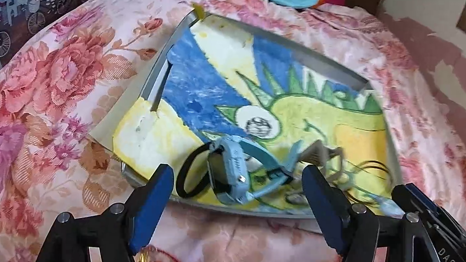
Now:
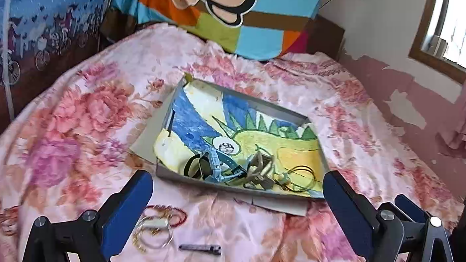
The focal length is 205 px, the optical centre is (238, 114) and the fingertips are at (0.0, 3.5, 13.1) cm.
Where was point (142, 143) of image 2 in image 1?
[109, 123]
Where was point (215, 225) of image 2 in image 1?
out of view
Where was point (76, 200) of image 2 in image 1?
[11, 230]
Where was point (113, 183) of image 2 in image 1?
[58, 201]
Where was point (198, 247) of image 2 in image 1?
out of view
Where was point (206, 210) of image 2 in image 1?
[218, 253]
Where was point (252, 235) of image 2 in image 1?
out of view
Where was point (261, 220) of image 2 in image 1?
[307, 253]
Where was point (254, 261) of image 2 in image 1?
out of view
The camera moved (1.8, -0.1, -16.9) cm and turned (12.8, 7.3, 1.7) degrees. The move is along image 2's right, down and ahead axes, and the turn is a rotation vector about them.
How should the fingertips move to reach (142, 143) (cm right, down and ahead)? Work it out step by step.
In image 1: (109, 123)
Lens distortion: large, but it has little effect on this depth
Without the rotation = (109, 123) rotated by (-12.8, -7.3, -1.7) degrees = (64, 178)
Parallax in x = 64 - 142 = -78 px
Pixels from centre = 64 - 238 = -174 px
Depth = (focal length * move right - pixels from centre * move ahead) / parallax = (205 * 1.8 - (-174) * (-16.9)) / (-78) = (369 - 2940.6) / (-78) = -2571.6 / (-78) = 33.0 cm
Right of the camera: about -16.8 cm
Down from the camera: about 5.1 cm
Offset = (right, down, depth) - fingertips = (-16.8, 5.1, 33.0) - (0.0, 3.5, 13.1) = (-16.8, 1.6, 19.9) cm
If I closed now, would that point be between the fingertips? no
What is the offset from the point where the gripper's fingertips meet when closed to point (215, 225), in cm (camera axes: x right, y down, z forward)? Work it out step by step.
In image 1: out of view, so can't triangulate
Depth: about 26.8 cm
Right of the camera: about -3.3 cm
Down from the camera: about 16.3 cm
Offset = (right, down, depth) - fingertips = (-3.3, 16.3, 26.8) - (0.0, 3.5, 13.1) = (-3.3, 12.8, 13.7) cm
If I closed now, would that point be between the fingertips? no
